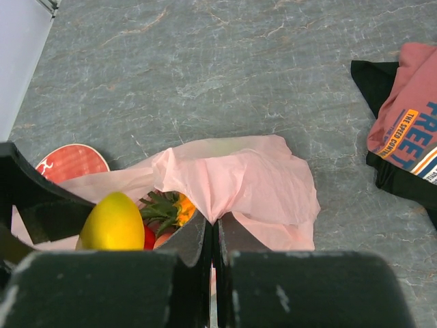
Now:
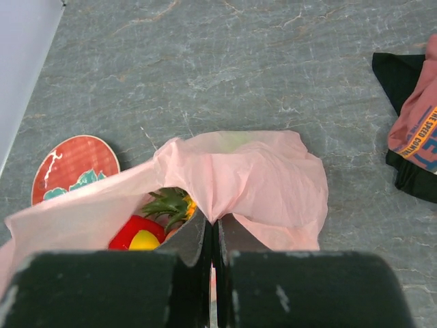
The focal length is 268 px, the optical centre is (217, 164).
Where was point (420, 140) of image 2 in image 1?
[396, 141]
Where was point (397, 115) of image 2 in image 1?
[375, 118]
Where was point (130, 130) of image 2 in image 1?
[121, 138]
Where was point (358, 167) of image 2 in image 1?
[341, 168]
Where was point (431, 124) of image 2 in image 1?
[405, 126]
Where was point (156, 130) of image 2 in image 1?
[146, 138]
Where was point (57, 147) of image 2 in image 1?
[48, 156]
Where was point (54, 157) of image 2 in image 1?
[45, 166]
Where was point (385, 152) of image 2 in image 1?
[365, 154]
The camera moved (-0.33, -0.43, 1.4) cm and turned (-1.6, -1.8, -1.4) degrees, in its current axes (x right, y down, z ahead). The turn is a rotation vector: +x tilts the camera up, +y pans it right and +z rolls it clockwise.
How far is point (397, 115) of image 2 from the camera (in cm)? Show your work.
Same point in image 1: (375, 118)
Lens distortion: small
With the camera's turn undone = (375, 118) rotated by (1.6, 1.8, 1.4) degrees = (389, 113)
Shift in x = 389 - 397 = -8 px, too small to triangulate
Estimated depth ≈ 40.7 cm
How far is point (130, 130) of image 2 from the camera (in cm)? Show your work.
Same point in image 1: (121, 138)
Lens distortion: small
With the camera's turn undone = (121, 138) rotated by (1.6, 1.8, 1.4) degrees = (131, 129)
Shift in x = 131 - 130 = 1 px, too small to triangulate
Estimated depth ≈ 55.1 cm
